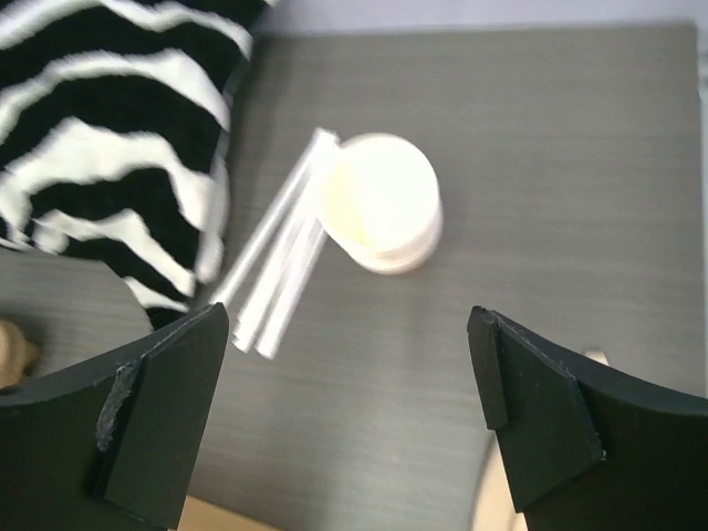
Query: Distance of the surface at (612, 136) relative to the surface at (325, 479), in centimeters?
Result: Approximately 45.1 cm
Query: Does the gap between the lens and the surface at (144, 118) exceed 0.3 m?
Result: Yes
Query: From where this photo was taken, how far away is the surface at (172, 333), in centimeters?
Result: Approximately 11.2 cm
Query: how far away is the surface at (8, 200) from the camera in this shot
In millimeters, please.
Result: Approximately 414 mm
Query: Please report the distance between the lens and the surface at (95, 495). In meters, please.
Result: Approximately 0.078 m
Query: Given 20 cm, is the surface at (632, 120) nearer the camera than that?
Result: No
